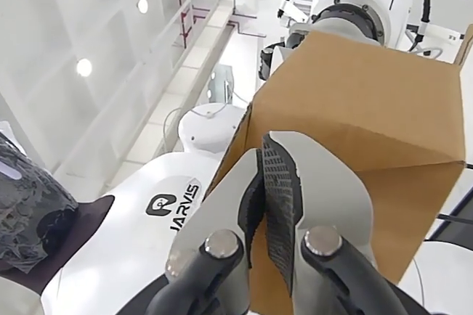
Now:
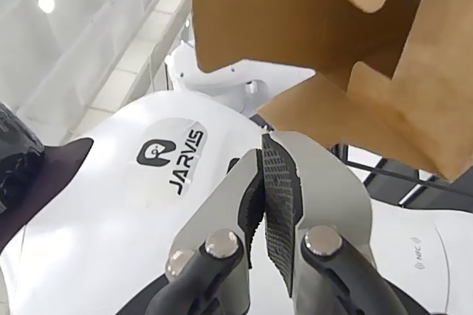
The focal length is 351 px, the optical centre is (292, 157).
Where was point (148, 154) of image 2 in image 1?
[155, 206]
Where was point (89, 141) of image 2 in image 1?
[111, 197]
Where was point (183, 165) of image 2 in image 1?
[181, 214]
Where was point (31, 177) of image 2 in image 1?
[67, 228]
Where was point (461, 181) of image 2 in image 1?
out of view
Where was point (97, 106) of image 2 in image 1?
[130, 158]
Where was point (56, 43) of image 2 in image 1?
[93, 103]
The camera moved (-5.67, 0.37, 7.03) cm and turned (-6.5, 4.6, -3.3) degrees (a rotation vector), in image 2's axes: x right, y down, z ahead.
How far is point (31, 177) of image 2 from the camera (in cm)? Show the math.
Same point in image 1: (67, 228)
Lens distortion: small
Corrected for the turn = (67, 228) rotated by (6.5, -4.6, 3.3) degrees = (26, 176)
Disparity in x = 26 - 31 = -5 px, too small to triangulate
Depth by eye ~ 35.6 cm
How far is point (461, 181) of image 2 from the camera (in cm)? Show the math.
Same point in image 1: out of view, so can't triangulate
Depth by eye ~ 174.3 cm
